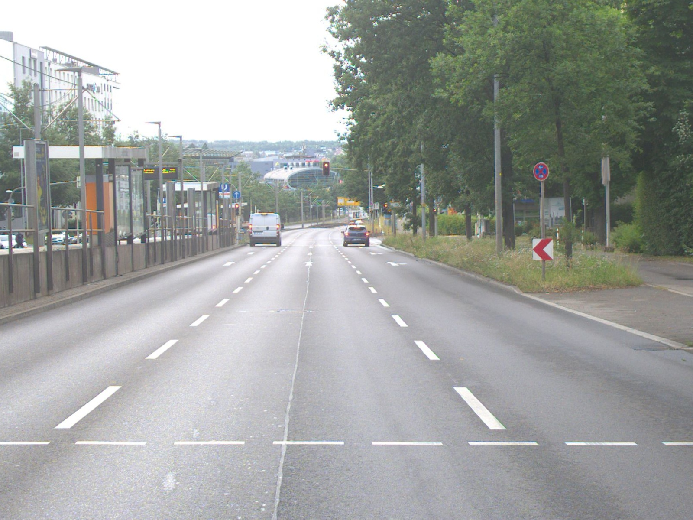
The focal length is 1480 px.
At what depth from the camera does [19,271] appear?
26.5 meters

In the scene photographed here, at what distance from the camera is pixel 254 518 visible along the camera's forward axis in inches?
311

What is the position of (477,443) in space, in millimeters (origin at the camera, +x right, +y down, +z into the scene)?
(943, 1317, 10745)

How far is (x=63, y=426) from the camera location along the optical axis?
11.4 metres

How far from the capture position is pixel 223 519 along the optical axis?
7.86m

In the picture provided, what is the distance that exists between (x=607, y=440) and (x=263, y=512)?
375 cm

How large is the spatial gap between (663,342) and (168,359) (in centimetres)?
704

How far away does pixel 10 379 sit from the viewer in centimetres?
1486

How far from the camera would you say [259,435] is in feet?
36.6

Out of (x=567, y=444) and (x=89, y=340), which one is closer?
(x=567, y=444)

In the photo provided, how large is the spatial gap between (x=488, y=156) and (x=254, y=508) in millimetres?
40115

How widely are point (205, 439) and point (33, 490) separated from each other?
234 centimetres

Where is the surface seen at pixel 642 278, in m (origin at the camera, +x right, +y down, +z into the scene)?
(7.14, 0.44, 35.97)

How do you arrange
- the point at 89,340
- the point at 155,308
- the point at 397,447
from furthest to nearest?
1. the point at 155,308
2. the point at 89,340
3. the point at 397,447

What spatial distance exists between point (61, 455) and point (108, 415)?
2.03 metres

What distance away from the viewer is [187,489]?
8.76m

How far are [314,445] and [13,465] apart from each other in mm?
2155

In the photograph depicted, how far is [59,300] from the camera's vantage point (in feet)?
92.9

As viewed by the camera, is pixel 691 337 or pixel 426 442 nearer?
pixel 426 442

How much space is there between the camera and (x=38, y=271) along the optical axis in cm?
2832

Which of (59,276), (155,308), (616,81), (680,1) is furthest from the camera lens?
(680,1)

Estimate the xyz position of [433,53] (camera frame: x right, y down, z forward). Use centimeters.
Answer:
(258, -607, 4393)

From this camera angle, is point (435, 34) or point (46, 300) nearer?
point (46, 300)
